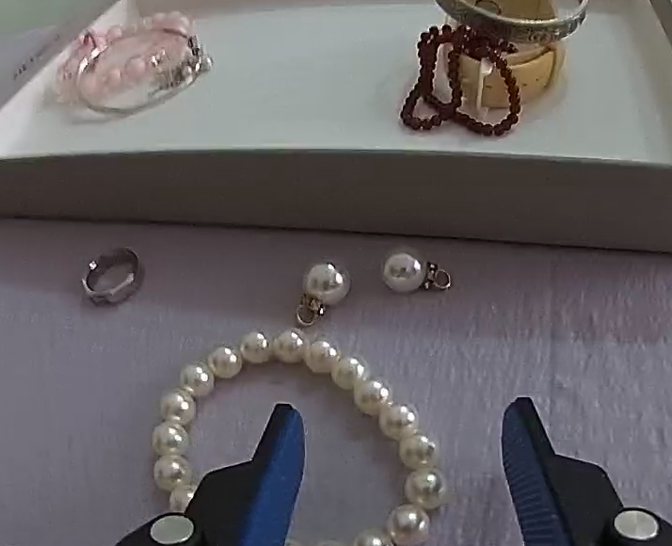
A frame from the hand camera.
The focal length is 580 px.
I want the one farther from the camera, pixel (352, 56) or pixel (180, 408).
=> pixel (352, 56)
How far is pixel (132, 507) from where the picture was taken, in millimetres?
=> 131
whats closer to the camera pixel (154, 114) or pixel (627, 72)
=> pixel (627, 72)
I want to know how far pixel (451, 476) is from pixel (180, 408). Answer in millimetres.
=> 69
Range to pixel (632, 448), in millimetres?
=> 118
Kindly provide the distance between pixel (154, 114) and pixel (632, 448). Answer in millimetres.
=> 234
